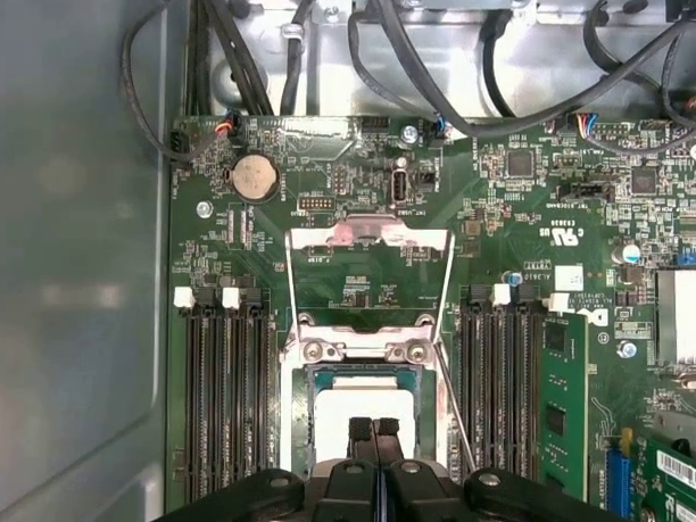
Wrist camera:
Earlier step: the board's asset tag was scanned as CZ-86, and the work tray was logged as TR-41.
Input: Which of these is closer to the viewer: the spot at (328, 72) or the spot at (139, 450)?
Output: The spot at (139, 450)
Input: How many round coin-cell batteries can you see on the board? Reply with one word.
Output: One
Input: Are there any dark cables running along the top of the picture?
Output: Yes, several dark cables run across the top.
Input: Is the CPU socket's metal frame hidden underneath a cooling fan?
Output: No, the metal frame is in plain view with no fan over it.
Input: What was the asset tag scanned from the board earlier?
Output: The board's asset tag was scanned as CZ-86.
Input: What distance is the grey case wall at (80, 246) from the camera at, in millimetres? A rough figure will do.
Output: ~144 mm
